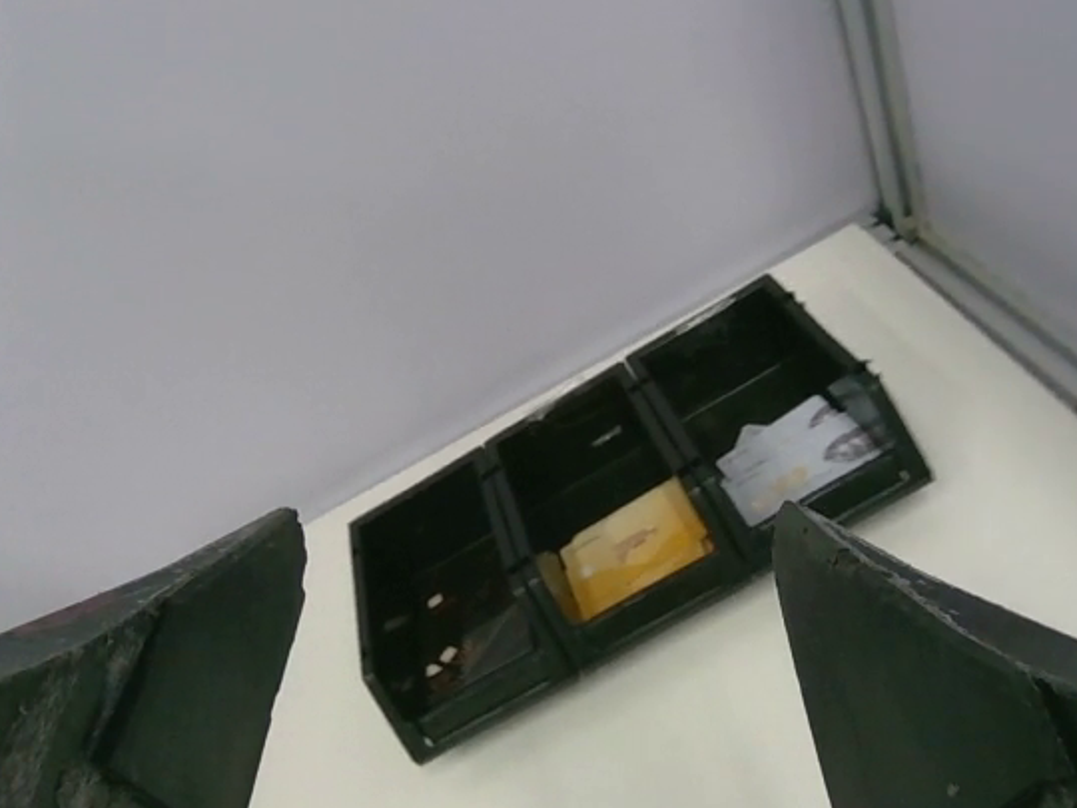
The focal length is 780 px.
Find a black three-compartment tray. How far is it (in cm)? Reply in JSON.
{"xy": [748, 411], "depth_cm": 58.6}
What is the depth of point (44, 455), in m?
0.668
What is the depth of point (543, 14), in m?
0.548
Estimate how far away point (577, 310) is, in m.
0.703
